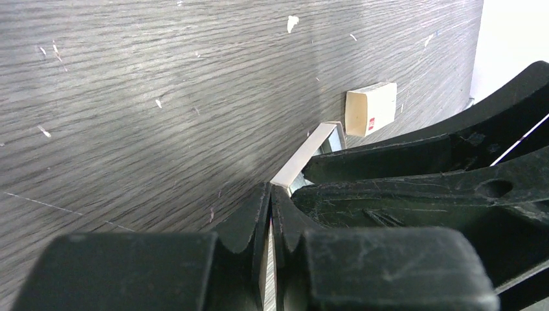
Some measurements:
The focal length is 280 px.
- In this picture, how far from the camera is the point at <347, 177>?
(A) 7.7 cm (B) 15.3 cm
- B
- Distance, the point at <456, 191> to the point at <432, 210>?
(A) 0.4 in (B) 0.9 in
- A
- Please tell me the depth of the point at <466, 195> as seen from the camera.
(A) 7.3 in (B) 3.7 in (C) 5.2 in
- B
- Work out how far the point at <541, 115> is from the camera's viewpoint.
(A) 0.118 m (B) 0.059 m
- A
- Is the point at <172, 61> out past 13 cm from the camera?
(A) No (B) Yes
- A
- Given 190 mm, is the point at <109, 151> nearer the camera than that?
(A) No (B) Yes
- B
